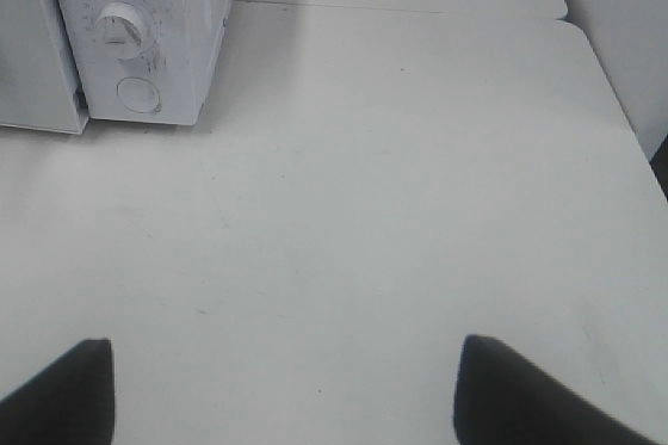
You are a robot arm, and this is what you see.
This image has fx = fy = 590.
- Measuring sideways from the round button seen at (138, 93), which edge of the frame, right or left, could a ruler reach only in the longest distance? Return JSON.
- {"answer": "right"}
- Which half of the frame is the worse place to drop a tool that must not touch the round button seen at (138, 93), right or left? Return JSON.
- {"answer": "left"}
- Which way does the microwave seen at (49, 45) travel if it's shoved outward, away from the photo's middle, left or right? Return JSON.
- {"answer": "left"}
